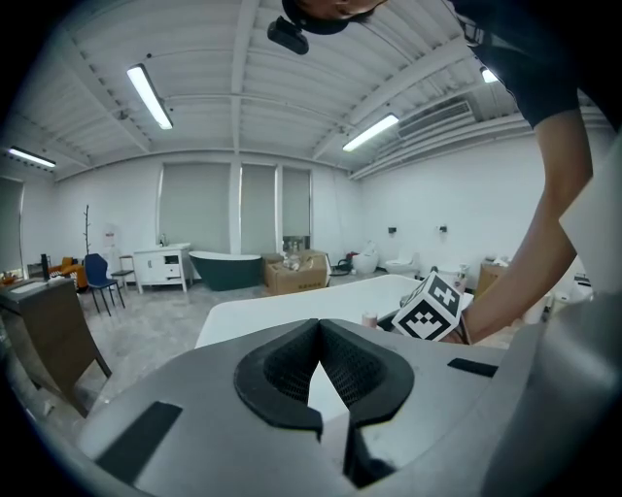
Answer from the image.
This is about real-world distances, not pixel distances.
The straight-line distance between the spot at <272, 244> and the spot at <217, 281> is 1.59 m.
From the viewpoint of this photo, the spot at <190, 301> is 1.92 m away.
Of the spot at <272, 244> and the spot at <268, 262>, the one sitting further away is the spot at <272, 244>.
The distance between the lens and the spot at <326, 131> is 2.59 m.
The spot at <217, 281> and the spot at <263, 185> differ in depth, and the closer of them is the spot at <217, 281>.
